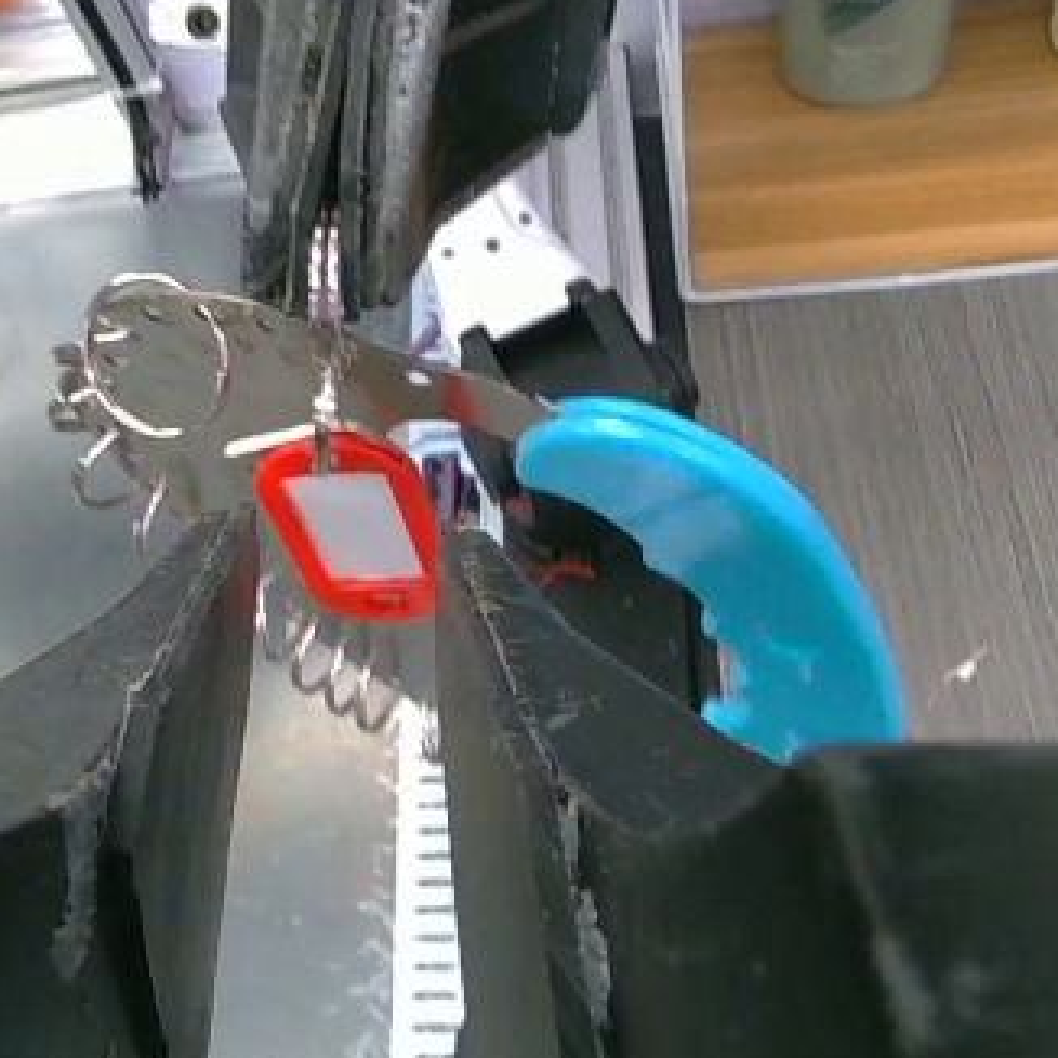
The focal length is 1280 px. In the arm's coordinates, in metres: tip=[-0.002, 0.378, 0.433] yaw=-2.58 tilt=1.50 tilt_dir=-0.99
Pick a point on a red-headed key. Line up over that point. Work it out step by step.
Red-headed key: at (352, 520)
Where the gripper would land: (364, 607)
Offset right in the image: about 0.000 m
Offset up in the image: about 0.008 m
Image right, in the arm's axes = (cos(yaw), sin(yaw)) = (cos(-2.58), sin(-2.58)) = (-0.846, -0.533)
Image up, in the arm's axes = (-sin(yaw), cos(yaw)) = (0.533, -0.846)
Move = offset right * image right + offset up * image up = 0.000 * (-0.846, -0.533) + 0.008 * (0.533, -0.846) = (0.004, -0.007) m
Goal = tip + move = (-0.002, 0.378) + (0.004, -0.007) = (0.002, 0.371) m
Distance to move = sqrt(0.004^2 + (-0.007)^2) = 0.008 m
Lined up to begin with (within 0.02 m)? 0.008 < 0.02, so yes
